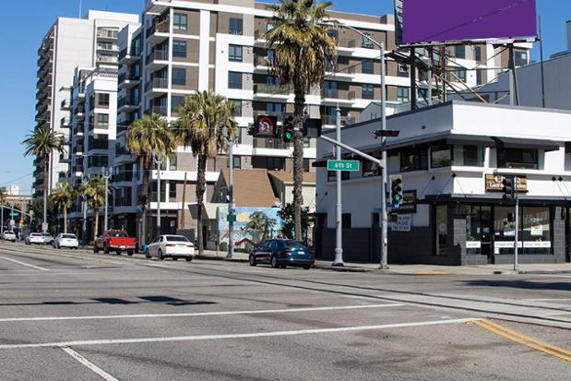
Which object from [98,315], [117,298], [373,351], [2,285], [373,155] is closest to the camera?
[373,351]

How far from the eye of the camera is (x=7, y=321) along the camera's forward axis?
1448cm

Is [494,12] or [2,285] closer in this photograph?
[2,285]

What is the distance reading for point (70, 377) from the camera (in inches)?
366

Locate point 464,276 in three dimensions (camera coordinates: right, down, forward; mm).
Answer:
(7351, 3515, 31195)

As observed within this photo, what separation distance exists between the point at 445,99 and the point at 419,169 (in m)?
13.4

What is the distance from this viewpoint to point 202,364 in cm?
1015

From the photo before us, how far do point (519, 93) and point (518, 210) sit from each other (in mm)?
22163

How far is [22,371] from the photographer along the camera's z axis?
381 inches

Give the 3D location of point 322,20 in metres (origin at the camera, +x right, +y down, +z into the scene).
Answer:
(2.21, -10.16, 44.80)

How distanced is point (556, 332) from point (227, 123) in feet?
153

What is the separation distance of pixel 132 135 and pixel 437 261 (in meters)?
36.3

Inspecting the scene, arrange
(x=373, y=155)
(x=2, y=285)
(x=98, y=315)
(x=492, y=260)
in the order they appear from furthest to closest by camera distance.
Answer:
(x=373, y=155) → (x=492, y=260) → (x=2, y=285) → (x=98, y=315)

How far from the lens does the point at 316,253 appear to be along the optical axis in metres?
51.7

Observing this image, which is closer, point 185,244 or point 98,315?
point 98,315

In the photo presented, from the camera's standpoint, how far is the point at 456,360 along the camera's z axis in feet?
35.1

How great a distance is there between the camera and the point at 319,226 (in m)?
51.3

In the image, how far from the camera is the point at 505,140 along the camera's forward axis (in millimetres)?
40211

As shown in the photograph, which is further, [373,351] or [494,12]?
[494,12]

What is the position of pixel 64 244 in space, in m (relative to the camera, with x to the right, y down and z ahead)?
(-22.78, 5.49, 77.64)

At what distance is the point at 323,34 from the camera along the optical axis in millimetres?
43372

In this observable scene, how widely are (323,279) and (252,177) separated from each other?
4596 cm

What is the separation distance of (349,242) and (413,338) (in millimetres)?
35388
